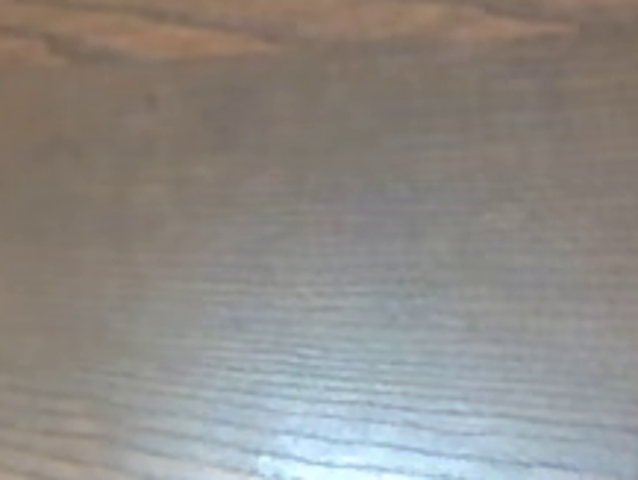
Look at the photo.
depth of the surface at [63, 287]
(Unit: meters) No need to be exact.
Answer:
0.40
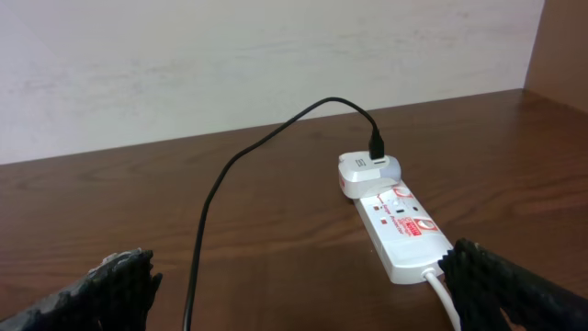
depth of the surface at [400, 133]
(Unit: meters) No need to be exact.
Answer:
0.52
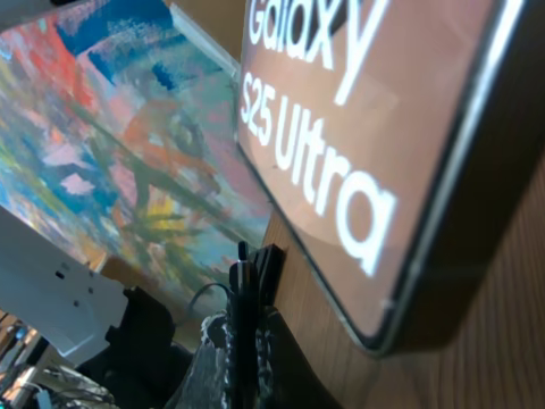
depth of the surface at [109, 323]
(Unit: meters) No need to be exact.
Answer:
0.31
